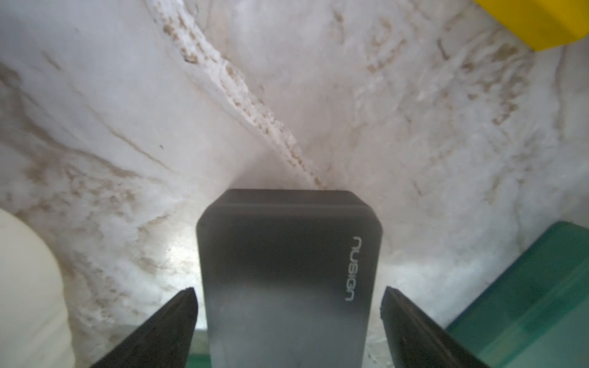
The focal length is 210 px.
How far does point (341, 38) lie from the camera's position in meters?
0.081

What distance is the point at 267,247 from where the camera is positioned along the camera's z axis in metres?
0.079

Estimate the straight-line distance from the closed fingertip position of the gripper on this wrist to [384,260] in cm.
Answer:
5.3

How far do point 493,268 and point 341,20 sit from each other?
140mm

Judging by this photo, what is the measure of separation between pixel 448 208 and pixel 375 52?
0.077 metres

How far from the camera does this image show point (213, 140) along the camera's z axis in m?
0.091

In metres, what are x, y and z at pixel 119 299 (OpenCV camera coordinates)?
(-0.093, 0.059, 0.112)

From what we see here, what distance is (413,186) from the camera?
0.098 m

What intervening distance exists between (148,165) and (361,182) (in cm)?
9.8

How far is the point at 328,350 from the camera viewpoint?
0.309ft

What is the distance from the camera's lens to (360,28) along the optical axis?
8.0 centimetres

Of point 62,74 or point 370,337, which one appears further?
point 370,337

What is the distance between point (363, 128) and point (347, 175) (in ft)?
0.069

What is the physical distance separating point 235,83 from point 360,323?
109 mm

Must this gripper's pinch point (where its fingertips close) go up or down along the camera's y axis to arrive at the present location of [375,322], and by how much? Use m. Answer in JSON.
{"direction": "down", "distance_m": 0.026}

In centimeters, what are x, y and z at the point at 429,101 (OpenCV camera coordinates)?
(5.9, -3.2, 8.8)

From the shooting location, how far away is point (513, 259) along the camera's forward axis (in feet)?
0.363

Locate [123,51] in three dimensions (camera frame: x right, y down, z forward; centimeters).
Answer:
(-6.5, -4.8, 8.1)

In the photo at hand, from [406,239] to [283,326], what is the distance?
0.072 m

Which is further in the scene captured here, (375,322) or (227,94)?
(375,322)

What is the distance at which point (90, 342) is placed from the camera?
120mm

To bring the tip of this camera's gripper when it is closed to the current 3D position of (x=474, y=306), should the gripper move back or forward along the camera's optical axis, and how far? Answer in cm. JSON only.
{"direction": "forward", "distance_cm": 2.3}

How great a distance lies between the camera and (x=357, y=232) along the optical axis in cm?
7.7

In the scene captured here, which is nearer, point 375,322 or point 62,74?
point 62,74

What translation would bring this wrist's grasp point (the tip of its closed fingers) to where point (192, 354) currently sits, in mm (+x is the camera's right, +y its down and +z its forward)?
(-60, 46, 29)
